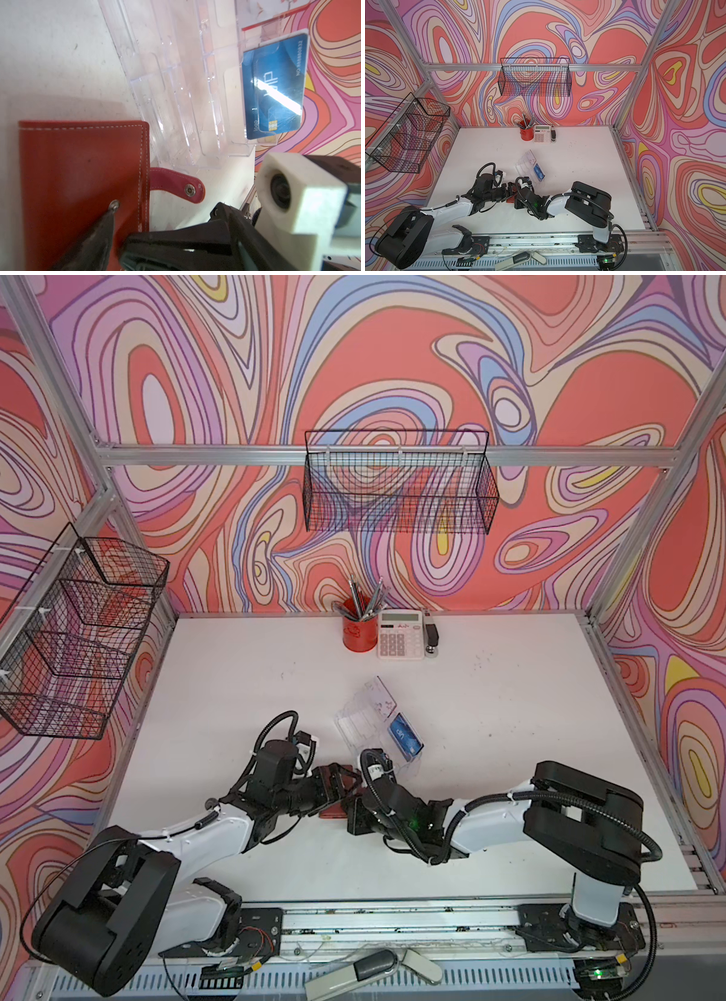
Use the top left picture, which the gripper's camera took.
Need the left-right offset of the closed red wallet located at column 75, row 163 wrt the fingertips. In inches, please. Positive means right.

-2.0

